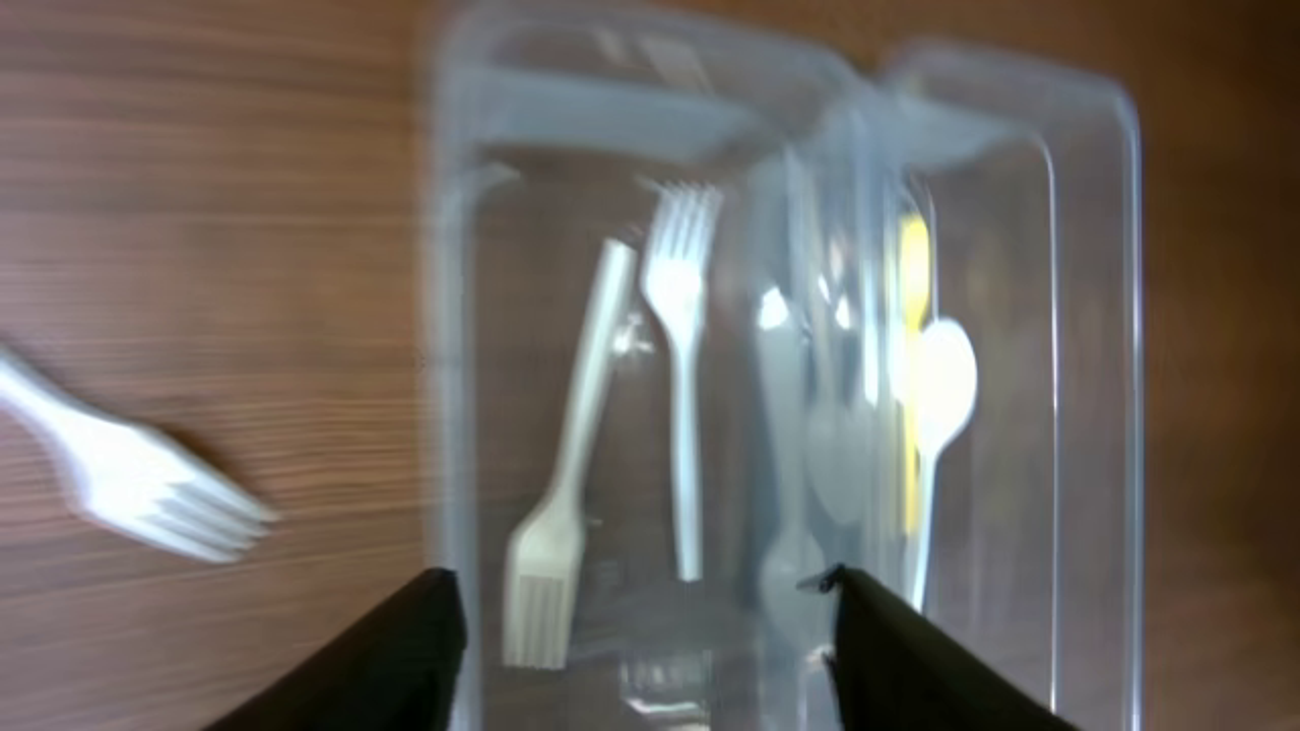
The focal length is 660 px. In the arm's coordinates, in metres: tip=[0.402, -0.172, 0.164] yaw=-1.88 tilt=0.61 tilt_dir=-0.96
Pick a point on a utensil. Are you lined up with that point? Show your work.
Utensil: at (543, 557)
Spot straight below the gripper: (470, 457)
Gap right in the image ≈ 0.030 m
Gap up in the image ≈ -0.042 m
Image right, in the arm's axes = (cos(yaw), sin(yaw)) = (cos(-1.88), sin(-1.88)) = (-0.304, -0.953)
Image up, in the arm's axes = (-sin(yaw), cos(yaw)) = (0.953, -0.304)
Move = gap right × image right + gap up × image up = 0.030 × (-0.304, -0.953) + (-0.042) × (0.953, -0.304) = (-0.049, -0.016) m
Goal = tip + move = (0.402, -0.172) + (-0.049, -0.016) = (0.353, -0.188) m
Length of the move = √((-0.049)² + (-0.016)²) = 0.052 m
Lined up (within 0.02 m)? 0.052 ≥ 0.02, so no
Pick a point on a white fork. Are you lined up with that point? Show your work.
White fork: at (683, 224)
Spot straight below the gripper: (470, 457)
Gap right in the image ≈ 0.089 m
Gap up in the image ≈ 0.100 m
Image right, in the arm's axes = (cos(yaw), sin(yaw)) = (cos(-1.88), sin(-1.88)) = (-0.304, -0.953)
Image up, in the arm's axes = (-sin(yaw), cos(yaw)) = (0.953, -0.304)
Move = gap right × image right + gap up × image up = 0.089 × (-0.304, -0.953) + 0.100 × (0.953, -0.304) = (0.068, -0.115) m
Goal = tip + move = (0.402, -0.172) + (0.068, -0.115) = (0.470, -0.287) m
Length of the move = √(0.068² + (-0.115)²) = 0.134 m
Lined up (within 0.02 m)? 0.134 ≥ 0.02, so no
